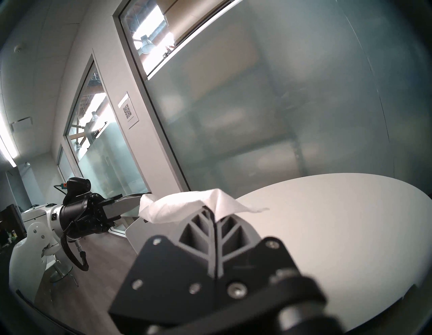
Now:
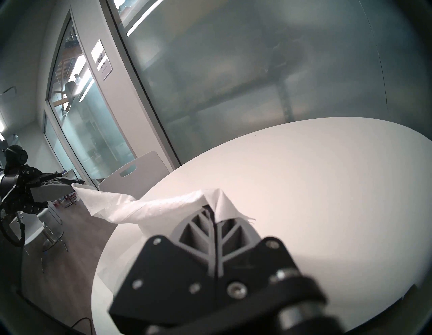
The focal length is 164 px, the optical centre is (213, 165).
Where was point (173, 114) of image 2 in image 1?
[194, 162]
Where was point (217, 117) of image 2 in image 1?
[235, 167]
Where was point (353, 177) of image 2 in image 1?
[362, 235]
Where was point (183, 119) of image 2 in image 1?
[203, 167]
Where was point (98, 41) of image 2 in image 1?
[126, 94]
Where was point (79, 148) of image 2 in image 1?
[95, 184]
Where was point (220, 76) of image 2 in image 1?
[239, 133]
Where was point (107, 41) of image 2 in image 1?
[134, 94]
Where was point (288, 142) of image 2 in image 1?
[306, 198]
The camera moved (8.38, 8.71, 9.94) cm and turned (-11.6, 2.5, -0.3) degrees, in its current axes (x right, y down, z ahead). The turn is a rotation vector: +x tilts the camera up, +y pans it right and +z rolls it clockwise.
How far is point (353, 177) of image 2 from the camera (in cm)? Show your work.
In image 1: (362, 235)
Lens distortion: too large to triangulate
Estimated depth ~ 30.8 cm
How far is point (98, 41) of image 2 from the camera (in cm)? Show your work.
In image 1: (126, 94)
Lens distortion: too large to triangulate
Estimated depth ~ 107.7 cm
